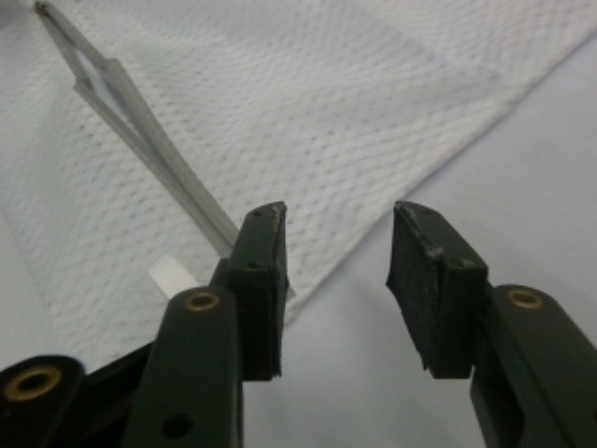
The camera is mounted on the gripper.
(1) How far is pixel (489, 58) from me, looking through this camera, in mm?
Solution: around 179 mm
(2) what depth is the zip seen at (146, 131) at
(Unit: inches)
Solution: around 8.1 in
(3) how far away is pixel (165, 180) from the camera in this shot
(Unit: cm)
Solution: around 18.4 cm
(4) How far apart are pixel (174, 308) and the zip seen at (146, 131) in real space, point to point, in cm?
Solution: around 15.7 cm
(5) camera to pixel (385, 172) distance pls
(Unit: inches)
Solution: around 6.5 in
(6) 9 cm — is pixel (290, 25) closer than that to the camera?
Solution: nope
